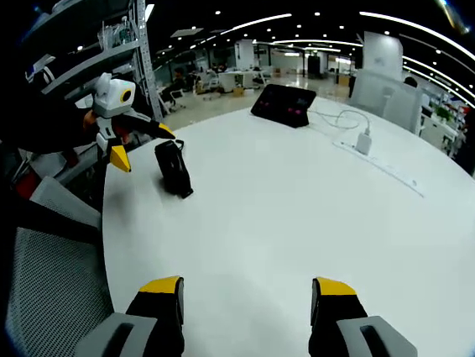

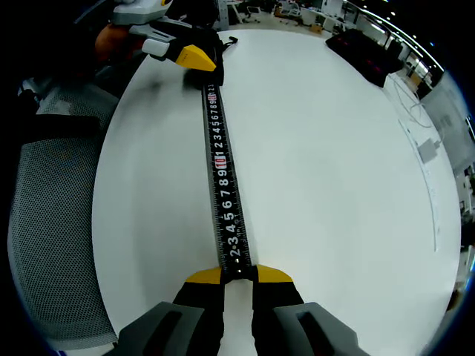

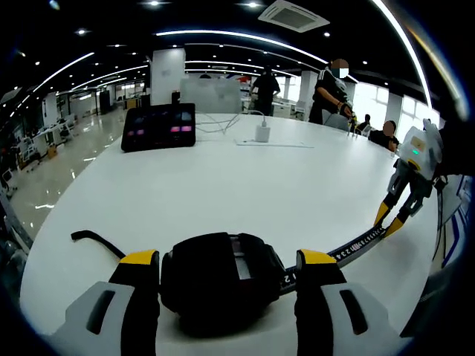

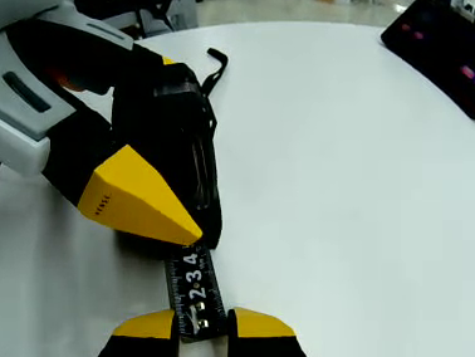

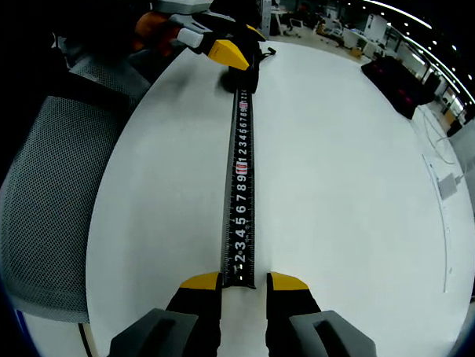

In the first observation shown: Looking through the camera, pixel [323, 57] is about 4307 mm away.
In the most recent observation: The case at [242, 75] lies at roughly 214 mm from the camera.
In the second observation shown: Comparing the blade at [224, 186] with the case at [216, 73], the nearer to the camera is the blade.
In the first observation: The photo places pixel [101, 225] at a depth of 290 mm.
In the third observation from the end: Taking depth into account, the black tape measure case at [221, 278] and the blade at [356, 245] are 210 mm apart.
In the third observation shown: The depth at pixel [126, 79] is 3744 mm.
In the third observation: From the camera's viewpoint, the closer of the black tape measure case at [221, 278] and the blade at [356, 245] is the black tape measure case.
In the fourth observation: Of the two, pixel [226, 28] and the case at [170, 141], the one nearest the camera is the case at [170, 141].
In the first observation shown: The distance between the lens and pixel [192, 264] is 204 mm.
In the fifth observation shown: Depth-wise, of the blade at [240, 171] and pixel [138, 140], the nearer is the blade at [240, 171].
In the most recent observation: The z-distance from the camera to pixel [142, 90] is 267 mm.
